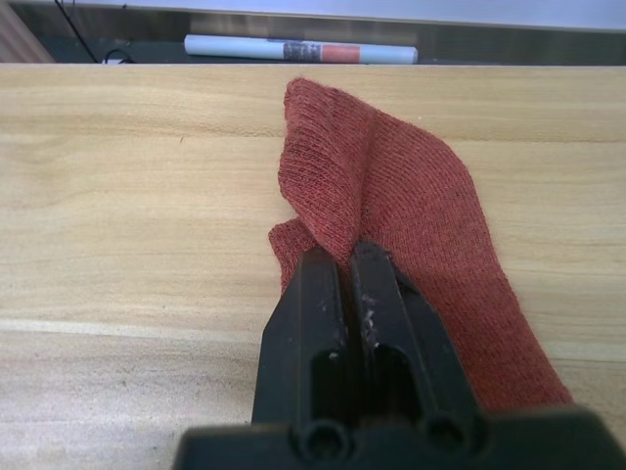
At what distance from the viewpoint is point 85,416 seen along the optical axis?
0.108 meters

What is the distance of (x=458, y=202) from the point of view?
116 mm

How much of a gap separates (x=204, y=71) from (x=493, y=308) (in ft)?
0.466

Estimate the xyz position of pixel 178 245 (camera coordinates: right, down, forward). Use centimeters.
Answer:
(-4.5, 0.4, 12.7)

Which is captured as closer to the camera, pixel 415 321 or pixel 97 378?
pixel 415 321

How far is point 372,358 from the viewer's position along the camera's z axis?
63 mm

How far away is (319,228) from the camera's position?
96mm

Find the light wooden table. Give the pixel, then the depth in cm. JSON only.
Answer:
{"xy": [128, 187], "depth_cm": 13.9}

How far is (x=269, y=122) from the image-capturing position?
0.150 metres

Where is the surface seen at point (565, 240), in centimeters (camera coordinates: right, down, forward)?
(8.1, 0.2, 12.3)

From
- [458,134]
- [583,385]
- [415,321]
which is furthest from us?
[458,134]

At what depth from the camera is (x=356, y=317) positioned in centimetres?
7.1

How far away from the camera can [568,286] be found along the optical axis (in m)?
0.115

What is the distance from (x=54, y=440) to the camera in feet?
0.349

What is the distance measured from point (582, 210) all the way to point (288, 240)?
9.9 centimetres

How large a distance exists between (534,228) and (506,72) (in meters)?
0.074

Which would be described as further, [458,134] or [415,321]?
[458,134]

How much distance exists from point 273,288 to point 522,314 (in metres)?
0.070
